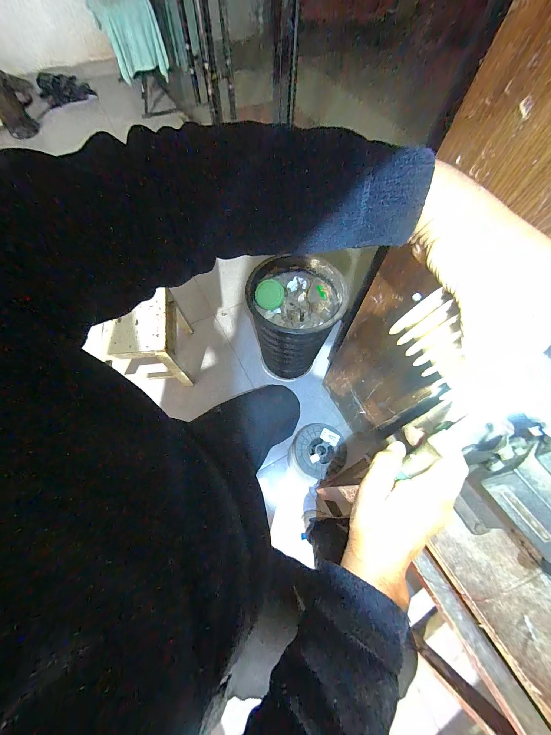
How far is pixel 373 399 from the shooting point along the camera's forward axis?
879 mm

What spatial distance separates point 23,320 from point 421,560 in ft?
2.071

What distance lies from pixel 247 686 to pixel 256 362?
1.076m

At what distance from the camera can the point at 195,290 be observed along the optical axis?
157.8 centimetres

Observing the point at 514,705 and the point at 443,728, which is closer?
the point at 514,705

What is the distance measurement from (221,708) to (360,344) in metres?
0.745

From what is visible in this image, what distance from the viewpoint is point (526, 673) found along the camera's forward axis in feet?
0.934

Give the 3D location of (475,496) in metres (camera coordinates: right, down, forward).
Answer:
(0.251, 0.162, 0.329)

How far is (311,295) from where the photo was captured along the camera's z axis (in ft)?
3.148

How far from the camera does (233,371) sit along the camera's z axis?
4.088 ft

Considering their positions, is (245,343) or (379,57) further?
(245,343)

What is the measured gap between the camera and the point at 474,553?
0.329 metres

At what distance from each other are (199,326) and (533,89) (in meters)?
1.280

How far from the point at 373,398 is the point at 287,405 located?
323 mm

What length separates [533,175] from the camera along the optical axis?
31.2cm

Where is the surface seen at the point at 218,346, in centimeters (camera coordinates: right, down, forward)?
(-28.6, -10.6, 130.7)

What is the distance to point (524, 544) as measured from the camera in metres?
0.339

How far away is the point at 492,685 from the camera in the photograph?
0.380m

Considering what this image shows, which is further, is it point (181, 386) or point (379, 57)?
point (181, 386)

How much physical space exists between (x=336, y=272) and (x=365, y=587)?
0.897m

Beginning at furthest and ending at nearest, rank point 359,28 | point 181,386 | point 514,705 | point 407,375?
point 181,386, point 407,375, point 514,705, point 359,28

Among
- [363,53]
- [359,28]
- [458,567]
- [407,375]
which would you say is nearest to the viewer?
[359,28]

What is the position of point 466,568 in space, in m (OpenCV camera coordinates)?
(0.236, 0.248, 0.323)
